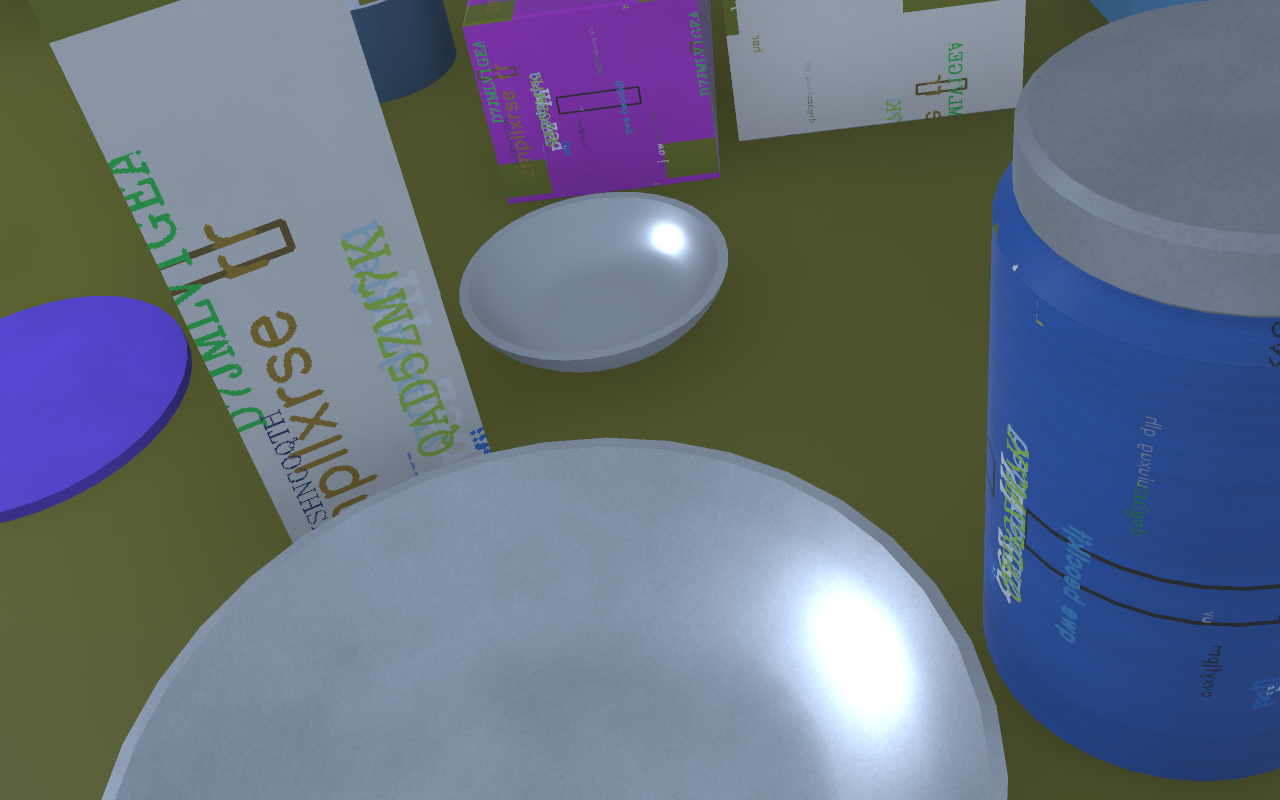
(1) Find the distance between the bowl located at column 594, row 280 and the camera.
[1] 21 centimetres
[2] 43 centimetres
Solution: 2
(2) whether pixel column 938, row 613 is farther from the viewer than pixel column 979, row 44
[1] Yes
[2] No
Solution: 2
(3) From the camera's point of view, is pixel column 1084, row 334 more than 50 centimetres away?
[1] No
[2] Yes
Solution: 1
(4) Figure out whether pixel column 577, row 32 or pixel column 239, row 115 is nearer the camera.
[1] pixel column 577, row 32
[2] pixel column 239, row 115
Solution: 2
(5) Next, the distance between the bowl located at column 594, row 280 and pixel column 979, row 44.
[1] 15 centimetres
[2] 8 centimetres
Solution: 1
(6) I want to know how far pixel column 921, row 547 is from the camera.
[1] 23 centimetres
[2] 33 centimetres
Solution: 2
